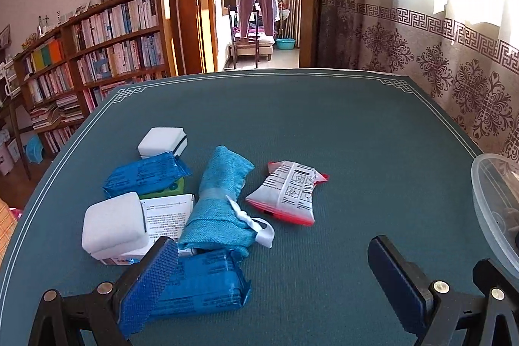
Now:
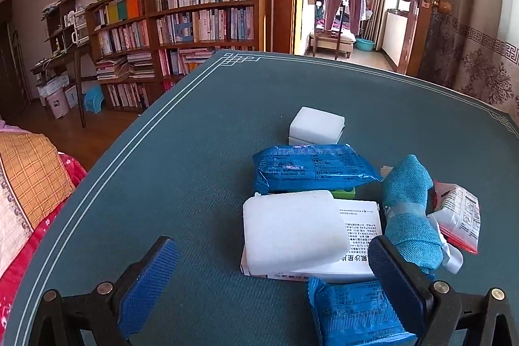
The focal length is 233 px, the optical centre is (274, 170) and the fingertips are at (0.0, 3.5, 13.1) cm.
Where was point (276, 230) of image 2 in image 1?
[95, 228]
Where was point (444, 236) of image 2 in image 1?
[263, 212]
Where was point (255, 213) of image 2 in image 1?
[88, 217]
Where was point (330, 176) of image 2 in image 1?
[146, 181]
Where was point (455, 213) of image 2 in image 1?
[274, 189]
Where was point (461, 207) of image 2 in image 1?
[284, 182]
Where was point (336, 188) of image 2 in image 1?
[162, 188]
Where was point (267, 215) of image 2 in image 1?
[93, 218]
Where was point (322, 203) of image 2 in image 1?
[126, 202]
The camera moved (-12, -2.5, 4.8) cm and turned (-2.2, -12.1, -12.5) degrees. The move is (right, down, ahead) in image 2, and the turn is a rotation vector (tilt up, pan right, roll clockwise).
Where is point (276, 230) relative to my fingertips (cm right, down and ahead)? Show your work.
Match in image 1: (95, 228)
Lens distortion: too large to triangulate
Estimated depth ≈ 13.2 cm
Right of the camera = (x − centre x) × depth / focal length = (276 − 274) × 13.2 / 233 = 0.1 cm
Down from the camera = (y − centre y) × depth / focal length = (230 − 170) × 13.2 / 233 = 3.4 cm
Offset = (right, down, depth) − fingertips = (0.1, 3.4, 13.2) − (0.0, 3.5, 13.1) = (0.1, -0.1, 0.1) cm
Would the fingertips close on that exact spot? yes
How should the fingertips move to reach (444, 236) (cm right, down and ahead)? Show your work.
Match in image 1: (263, 212)
Lens distortion: too large to triangulate
Estimated depth ≈ 16.3 cm
Right of the camera ≈ 15.3 cm
Down from the camera ≈ 5.9 cm
Offset = (right, down, depth) − fingertips = (15.3, 5.9, 16.3) − (0.0, 3.5, 13.1) = (15.3, 2.4, 3.2) cm
Would the fingertips close on that exact spot? no
